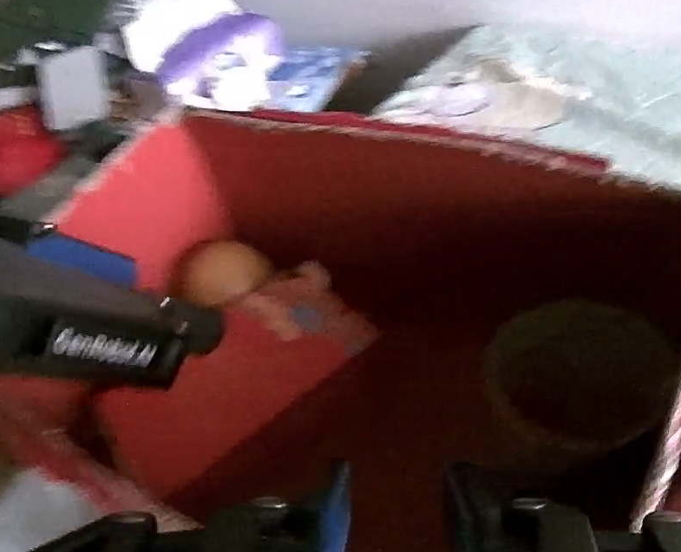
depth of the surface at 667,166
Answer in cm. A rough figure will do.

roughly 38 cm

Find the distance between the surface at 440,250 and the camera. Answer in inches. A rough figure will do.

roughly 10 in

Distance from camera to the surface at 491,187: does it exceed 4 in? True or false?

true

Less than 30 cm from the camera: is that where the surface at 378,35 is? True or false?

false

